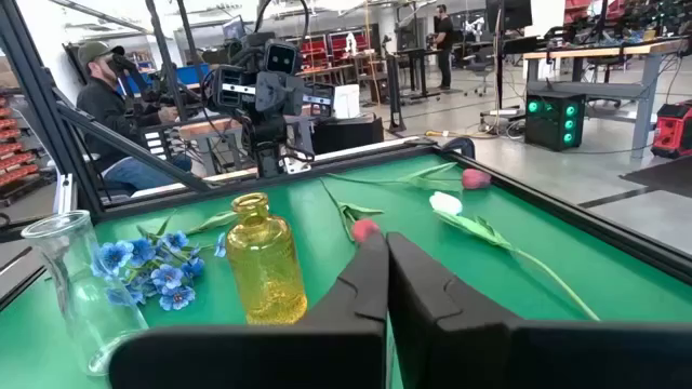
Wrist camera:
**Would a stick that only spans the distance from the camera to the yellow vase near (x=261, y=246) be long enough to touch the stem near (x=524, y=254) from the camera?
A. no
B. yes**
A

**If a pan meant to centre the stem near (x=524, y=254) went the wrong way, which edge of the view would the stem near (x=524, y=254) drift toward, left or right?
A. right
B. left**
A

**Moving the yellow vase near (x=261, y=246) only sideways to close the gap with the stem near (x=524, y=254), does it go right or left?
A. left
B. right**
B

